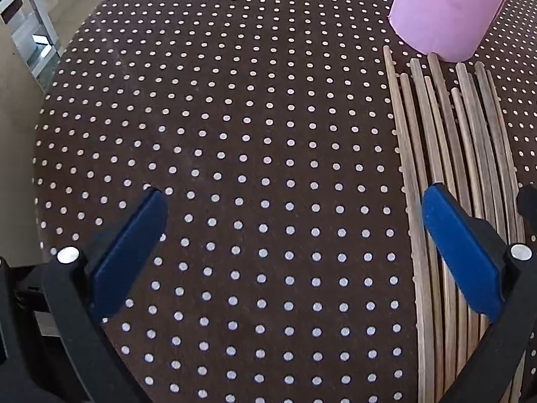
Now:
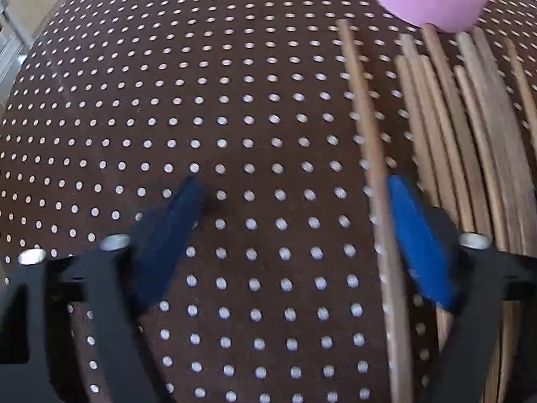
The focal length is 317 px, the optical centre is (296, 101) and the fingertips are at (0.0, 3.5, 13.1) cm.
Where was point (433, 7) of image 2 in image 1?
[440, 39]
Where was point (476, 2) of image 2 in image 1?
[474, 40]
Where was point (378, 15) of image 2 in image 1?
[393, 41]
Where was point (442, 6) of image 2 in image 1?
[447, 40]
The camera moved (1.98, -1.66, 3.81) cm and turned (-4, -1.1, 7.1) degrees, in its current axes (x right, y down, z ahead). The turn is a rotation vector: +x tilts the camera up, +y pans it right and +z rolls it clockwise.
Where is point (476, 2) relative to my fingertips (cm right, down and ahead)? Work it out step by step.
In image 1: (474, 40)
Lens distortion: too large to triangulate
Depth ≈ 15.9 cm
Right of the camera ≈ 10.6 cm
Down from the camera ≈ -5.8 cm
Offset = (right, down, depth) - fingertips = (10.6, -5.8, 15.9) - (0.0, 3.5, 13.1) = (10.6, -9.3, 2.8) cm
Between the fingers? no
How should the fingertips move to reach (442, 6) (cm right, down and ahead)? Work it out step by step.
In image 1: (447, 40)
Lens distortion: too large to triangulate
Depth ≈ 16.1 cm
Right of the camera ≈ 8.3 cm
Down from the camera ≈ -5.3 cm
Offset = (right, down, depth) - fingertips = (8.3, -5.3, 16.1) - (0.0, 3.5, 13.1) = (8.3, -8.8, 3.0) cm
Between the fingers? no
